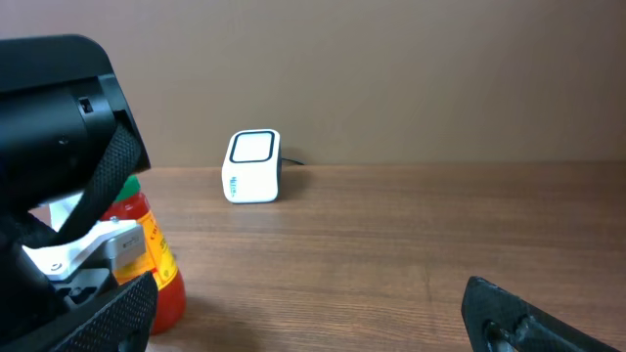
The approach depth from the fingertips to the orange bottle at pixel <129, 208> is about 15 cm.
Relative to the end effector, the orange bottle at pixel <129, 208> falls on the left.
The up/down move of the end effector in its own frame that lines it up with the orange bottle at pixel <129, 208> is 6 cm down.
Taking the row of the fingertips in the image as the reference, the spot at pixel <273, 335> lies below it.
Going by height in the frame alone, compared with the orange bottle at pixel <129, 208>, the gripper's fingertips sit lower.
